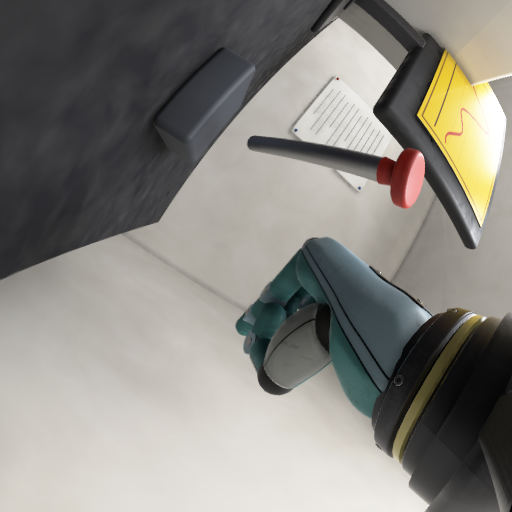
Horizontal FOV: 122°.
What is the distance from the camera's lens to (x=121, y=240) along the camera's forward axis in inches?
54.41

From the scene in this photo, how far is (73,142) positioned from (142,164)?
6.26 inches

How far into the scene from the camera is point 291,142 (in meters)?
0.215

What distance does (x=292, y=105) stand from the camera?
156.1 centimetres

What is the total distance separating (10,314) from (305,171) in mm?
1818

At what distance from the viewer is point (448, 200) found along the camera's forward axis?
0.493m

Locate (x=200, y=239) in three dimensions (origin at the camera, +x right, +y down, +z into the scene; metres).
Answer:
(-0.383, -0.114, 1.623)

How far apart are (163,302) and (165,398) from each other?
58.4cm

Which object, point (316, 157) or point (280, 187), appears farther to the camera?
point (280, 187)

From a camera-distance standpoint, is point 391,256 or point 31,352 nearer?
point 31,352

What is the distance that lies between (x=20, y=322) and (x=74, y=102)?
59.5 centimetres

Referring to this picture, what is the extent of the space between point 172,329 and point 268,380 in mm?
884

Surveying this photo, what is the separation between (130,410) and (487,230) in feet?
7.903

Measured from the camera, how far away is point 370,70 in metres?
1.614

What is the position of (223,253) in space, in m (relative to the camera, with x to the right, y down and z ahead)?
(-0.229, -0.018, 1.676)

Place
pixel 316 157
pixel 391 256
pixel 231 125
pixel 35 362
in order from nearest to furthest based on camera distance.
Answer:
pixel 316 157 → pixel 35 362 → pixel 231 125 → pixel 391 256

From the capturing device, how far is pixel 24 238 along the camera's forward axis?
0.353ft

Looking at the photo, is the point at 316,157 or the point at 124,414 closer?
the point at 316,157

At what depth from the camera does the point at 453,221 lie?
21.37 inches

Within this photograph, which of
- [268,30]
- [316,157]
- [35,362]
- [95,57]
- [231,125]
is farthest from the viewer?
[231,125]

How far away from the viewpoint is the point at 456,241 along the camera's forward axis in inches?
61.53

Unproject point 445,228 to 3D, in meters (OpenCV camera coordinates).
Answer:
(1.762, -0.256, 1.733)

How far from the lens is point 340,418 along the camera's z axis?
96.6 centimetres
